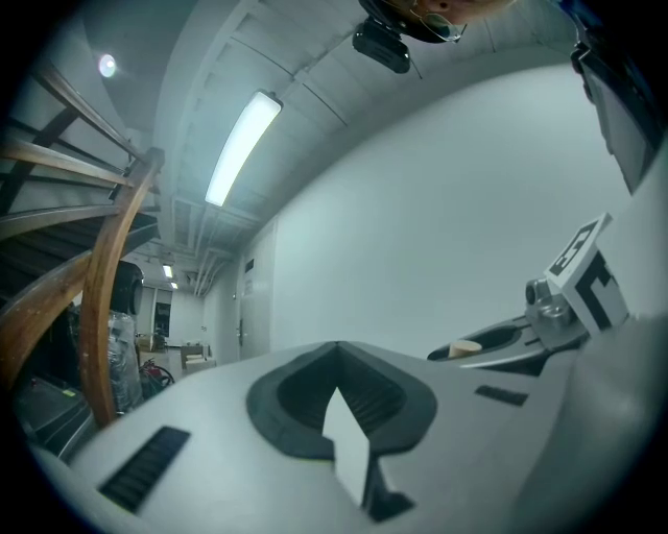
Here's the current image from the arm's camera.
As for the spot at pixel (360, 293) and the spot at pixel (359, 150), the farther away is the spot at pixel (359, 150).
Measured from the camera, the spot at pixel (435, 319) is 17.7 in away.
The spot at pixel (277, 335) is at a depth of 40.4 in.
